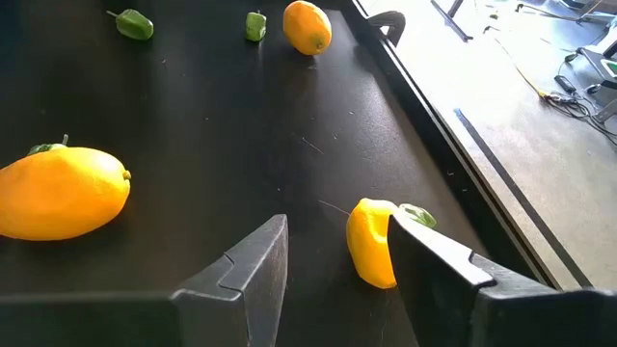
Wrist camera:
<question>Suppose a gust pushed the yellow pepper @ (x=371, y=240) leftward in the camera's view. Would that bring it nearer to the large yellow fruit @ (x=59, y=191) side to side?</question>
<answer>yes</answer>
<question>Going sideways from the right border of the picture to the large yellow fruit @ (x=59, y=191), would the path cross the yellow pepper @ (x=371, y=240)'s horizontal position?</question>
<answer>yes</answer>
